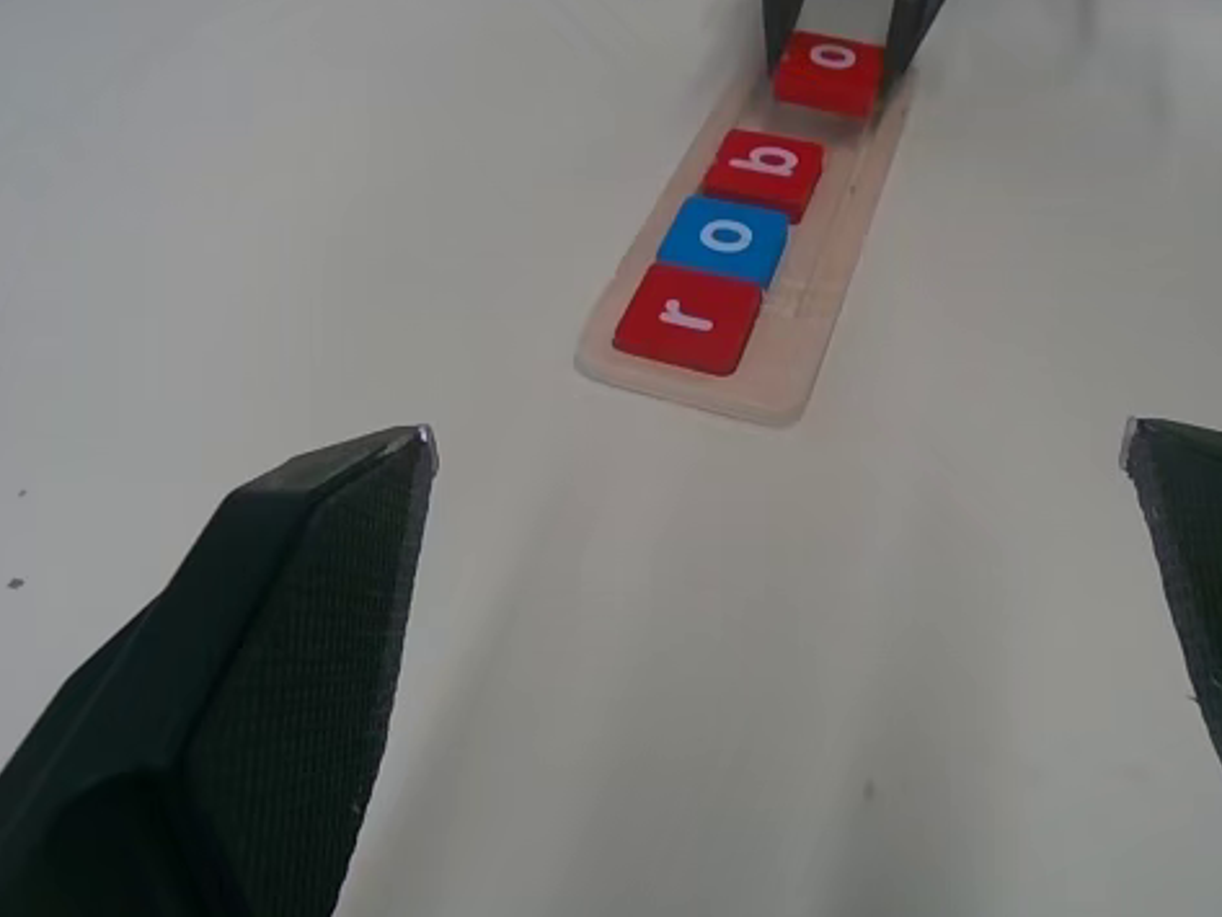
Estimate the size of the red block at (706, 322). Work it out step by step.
Actual size ≈ 2.9 cm
Opposite edges: (629, 305), (750, 333)
Size in the image = √((750 - 629)² + (333 - 305)²) = 124 px
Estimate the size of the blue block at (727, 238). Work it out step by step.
Actual size ≈ 2.8 cm
Opposite edges: (672, 225), (780, 252)
Size in the image = √((780 - 672)² + (252 - 225)²) = 111 px
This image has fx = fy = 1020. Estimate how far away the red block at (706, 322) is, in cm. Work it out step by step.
Distance from the camera = focal length · actual size / size in the image = 1020 · 2.9 / 124 = 23.9 cm
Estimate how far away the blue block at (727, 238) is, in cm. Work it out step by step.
Distance from the camera = focal length · actual size / size in the image = 1020 · 2.8 / 111 = 25.7 cm
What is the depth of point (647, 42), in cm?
32.6
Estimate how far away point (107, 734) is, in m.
0.059
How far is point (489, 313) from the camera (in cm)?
24.3
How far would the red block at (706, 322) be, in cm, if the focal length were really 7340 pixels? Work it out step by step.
Distance from the camera = focal length · actual size / size in the image = 7340 · 2.9 / 124 = 171.7 cm
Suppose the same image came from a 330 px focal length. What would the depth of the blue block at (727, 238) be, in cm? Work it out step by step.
Distance from the camera = focal length · actual size / size in the image = 330 · 2.8 / 111 = 8.3 cm
